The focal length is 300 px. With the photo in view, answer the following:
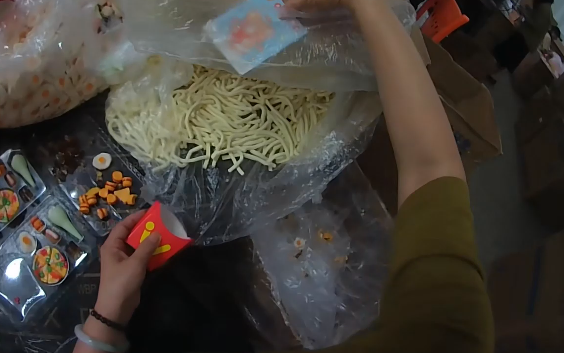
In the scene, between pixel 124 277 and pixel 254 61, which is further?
pixel 254 61

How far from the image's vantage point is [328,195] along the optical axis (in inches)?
35.53

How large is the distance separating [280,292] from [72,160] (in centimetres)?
49.1

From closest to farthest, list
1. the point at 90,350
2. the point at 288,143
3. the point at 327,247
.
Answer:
the point at 90,350 → the point at 288,143 → the point at 327,247

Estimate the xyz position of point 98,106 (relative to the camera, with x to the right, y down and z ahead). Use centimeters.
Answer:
(-31.9, -12.0, 44.9)

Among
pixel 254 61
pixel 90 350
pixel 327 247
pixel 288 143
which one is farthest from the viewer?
pixel 327 247

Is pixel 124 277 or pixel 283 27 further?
pixel 283 27

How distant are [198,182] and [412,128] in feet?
1.08

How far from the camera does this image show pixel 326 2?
31.8 cm

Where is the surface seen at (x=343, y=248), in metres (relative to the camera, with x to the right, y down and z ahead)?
(0.188, 0.212, 0.868)

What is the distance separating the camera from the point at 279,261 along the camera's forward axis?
27.25 inches

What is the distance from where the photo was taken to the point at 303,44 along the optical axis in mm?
360

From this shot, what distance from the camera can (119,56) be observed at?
1.322 feet

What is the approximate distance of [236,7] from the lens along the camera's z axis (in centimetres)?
35.4

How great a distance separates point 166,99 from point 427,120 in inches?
14.95

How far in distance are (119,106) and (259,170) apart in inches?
10.69

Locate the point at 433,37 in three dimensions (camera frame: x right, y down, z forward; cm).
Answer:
(64.2, -52.4, 101.3)

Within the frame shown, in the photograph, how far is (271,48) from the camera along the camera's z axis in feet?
1.17

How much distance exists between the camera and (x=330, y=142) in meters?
0.51

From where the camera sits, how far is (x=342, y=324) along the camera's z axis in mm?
675

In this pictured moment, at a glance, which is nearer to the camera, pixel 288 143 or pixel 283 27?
pixel 283 27

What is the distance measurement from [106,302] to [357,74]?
0.43 m

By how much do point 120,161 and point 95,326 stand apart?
0.28m
